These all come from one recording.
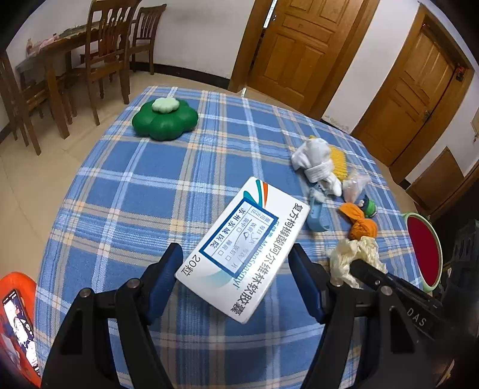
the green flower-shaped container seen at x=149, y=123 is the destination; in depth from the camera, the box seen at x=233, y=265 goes farther
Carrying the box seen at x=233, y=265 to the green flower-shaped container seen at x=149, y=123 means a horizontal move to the left in the frame.
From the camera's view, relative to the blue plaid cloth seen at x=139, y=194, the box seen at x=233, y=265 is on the right.
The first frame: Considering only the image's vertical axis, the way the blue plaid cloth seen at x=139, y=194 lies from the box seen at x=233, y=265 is up.
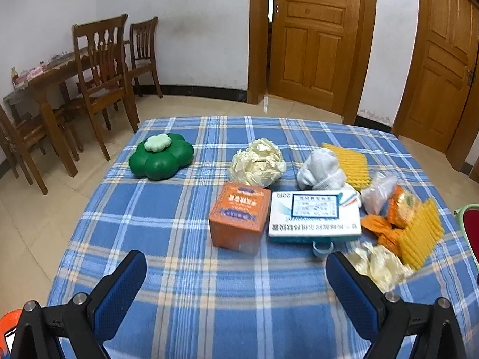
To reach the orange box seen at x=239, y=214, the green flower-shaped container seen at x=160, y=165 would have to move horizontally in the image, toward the right.
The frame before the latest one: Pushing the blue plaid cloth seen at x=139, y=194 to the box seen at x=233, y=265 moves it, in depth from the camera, closer
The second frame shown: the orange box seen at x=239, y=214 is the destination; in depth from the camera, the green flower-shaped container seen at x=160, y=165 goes closer
